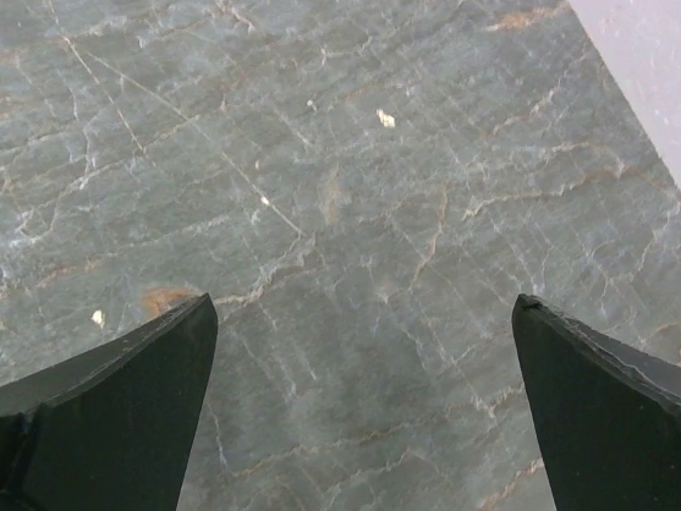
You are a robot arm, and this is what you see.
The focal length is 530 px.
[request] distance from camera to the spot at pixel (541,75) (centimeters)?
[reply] It's 27.7 centimeters away.
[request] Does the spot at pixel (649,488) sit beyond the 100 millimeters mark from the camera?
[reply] No.
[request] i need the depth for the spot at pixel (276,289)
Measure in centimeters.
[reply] Estimated at 19.6 centimeters.
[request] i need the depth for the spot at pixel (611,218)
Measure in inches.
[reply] The camera is 9.8 inches from the spot at pixel (611,218).
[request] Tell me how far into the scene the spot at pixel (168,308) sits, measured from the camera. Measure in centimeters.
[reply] 18.5 centimeters, roughly.
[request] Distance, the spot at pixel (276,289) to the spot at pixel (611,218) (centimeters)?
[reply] Somewhere around 16.6 centimeters.
